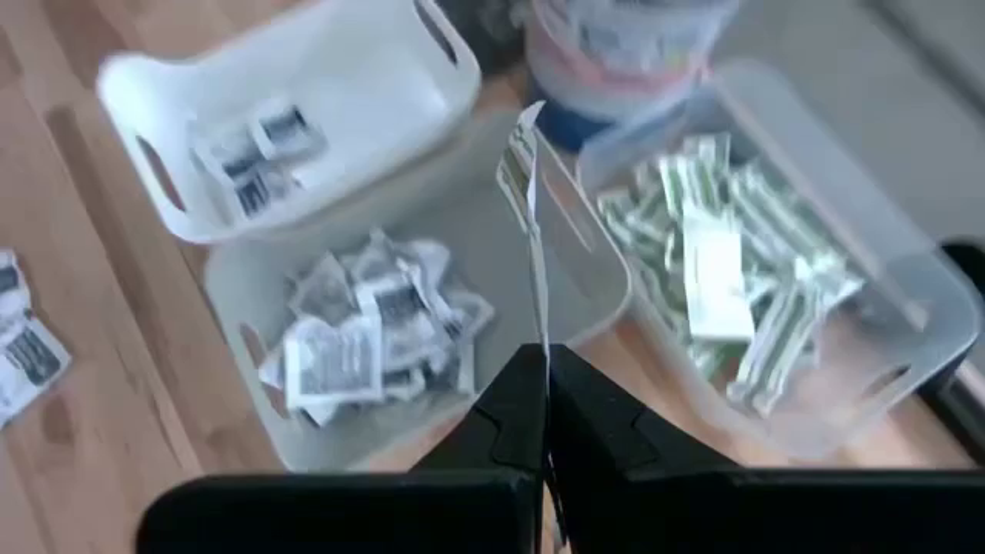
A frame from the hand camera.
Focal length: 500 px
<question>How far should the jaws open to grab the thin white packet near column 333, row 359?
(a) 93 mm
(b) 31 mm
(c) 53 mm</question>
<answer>(c) 53 mm</answer>
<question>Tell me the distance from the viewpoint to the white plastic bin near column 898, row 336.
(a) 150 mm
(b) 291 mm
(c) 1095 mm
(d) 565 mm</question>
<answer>(b) 291 mm</answer>
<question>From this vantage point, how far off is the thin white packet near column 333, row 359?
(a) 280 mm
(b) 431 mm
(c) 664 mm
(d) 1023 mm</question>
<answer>(a) 280 mm</answer>
